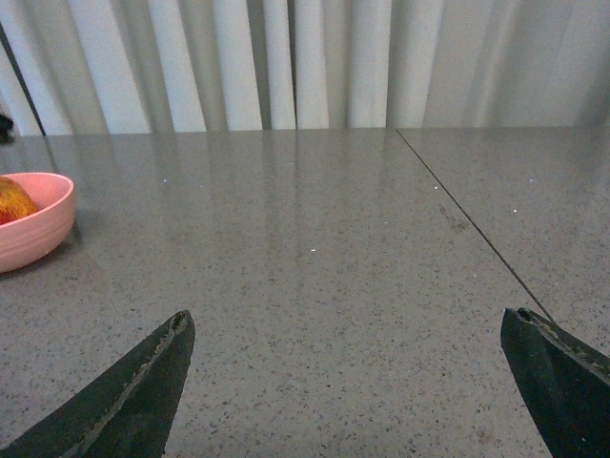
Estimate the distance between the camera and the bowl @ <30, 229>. It's about 30 cm away.
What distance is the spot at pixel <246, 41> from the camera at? The camera is 64 cm from the spot at pixel <246, 41>.
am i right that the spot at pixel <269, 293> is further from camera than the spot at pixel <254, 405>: yep
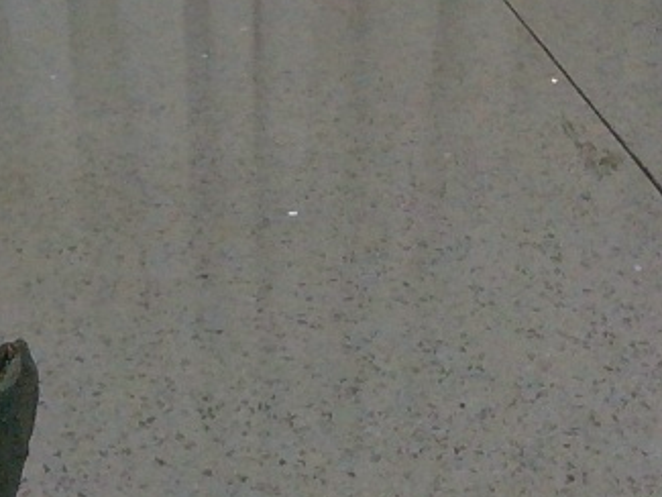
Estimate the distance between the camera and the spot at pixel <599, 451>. It's about 25 cm away.
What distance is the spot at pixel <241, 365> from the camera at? The camera is 28 cm from the spot at pixel <241, 365>.
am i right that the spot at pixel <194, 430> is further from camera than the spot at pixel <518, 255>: nope
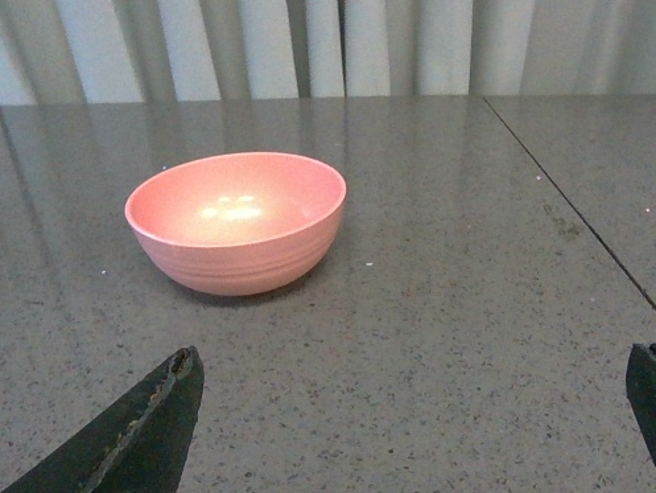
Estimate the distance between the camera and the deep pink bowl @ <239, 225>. It's about 40 cm away.
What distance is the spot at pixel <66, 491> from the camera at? The camera is 7 cm from the spot at pixel <66, 491>.
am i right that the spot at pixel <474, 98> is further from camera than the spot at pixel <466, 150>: yep
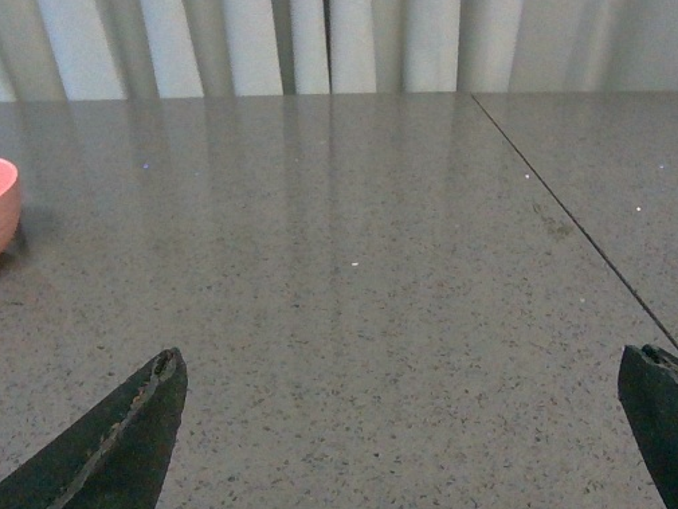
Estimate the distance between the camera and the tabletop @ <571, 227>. It's about 40 cm away.
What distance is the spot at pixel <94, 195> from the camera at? The camera is 45 cm from the spot at pixel <94, 195>.
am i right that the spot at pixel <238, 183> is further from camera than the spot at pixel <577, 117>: nope
